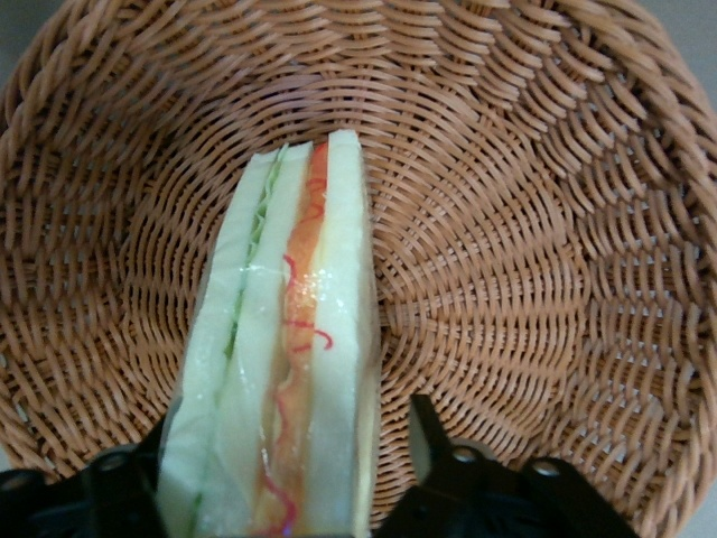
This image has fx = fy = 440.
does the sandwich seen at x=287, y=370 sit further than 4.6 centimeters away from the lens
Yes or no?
Yes.

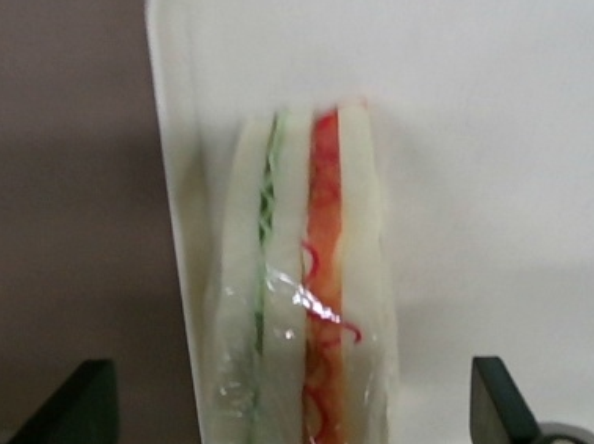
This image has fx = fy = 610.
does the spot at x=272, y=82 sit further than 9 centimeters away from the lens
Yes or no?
Yes.

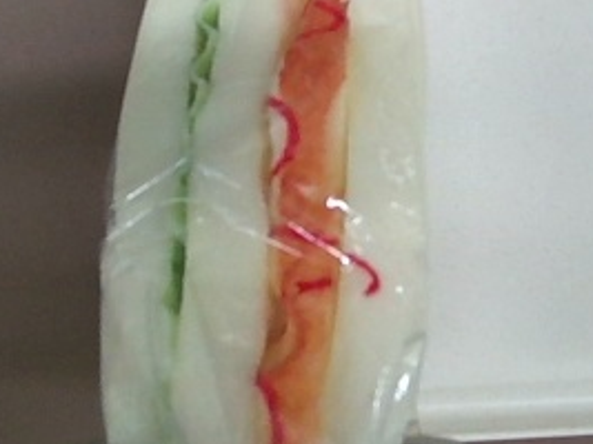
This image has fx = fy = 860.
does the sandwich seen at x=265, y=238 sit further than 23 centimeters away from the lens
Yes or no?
No.

